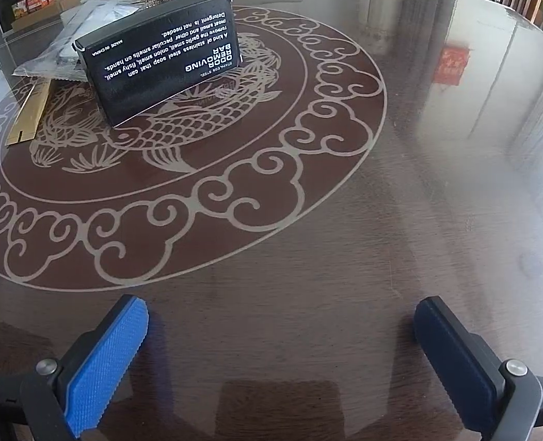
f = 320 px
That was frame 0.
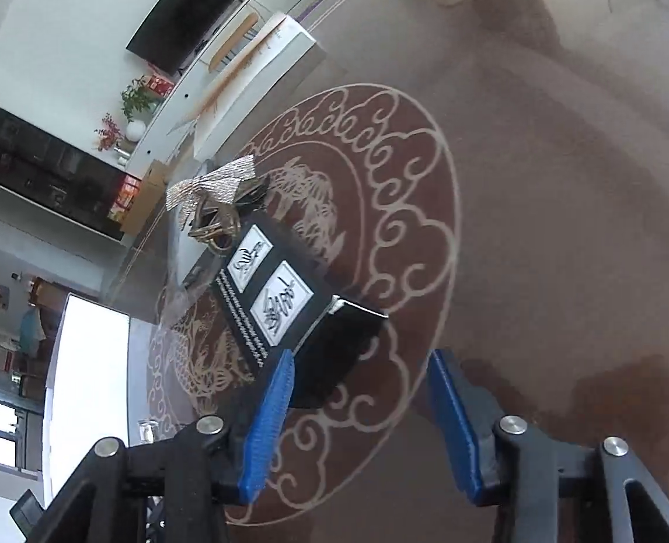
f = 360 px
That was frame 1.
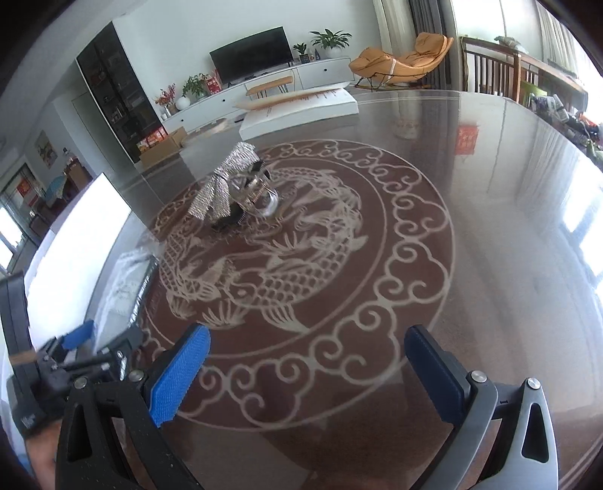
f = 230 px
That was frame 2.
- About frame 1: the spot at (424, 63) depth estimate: 8 inches
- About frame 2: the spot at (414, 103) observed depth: 13 inches
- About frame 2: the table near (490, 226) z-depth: 6 inches
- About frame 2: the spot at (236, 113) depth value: 88 inches
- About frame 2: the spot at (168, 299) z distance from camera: 8 inches
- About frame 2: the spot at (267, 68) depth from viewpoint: 77 inches
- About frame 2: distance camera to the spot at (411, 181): 8 inches
